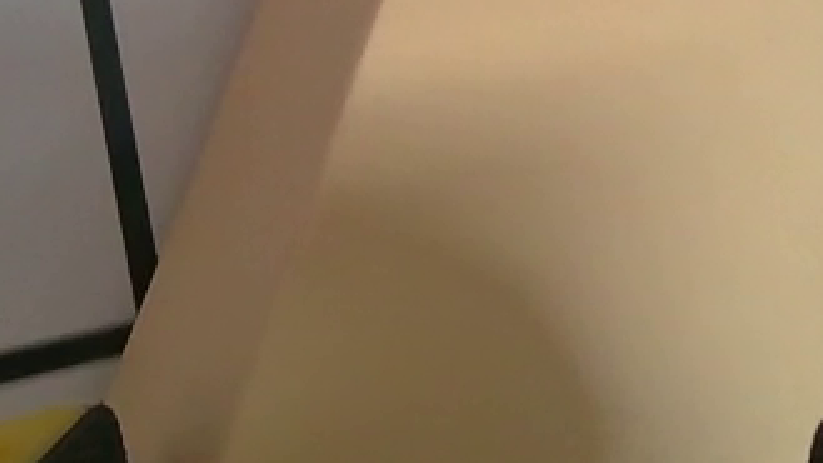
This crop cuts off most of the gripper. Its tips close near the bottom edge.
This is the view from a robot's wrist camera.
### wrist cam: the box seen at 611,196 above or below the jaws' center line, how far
up 0.008 metres

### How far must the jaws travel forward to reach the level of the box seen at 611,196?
0.034 metres

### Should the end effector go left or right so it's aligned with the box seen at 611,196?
right

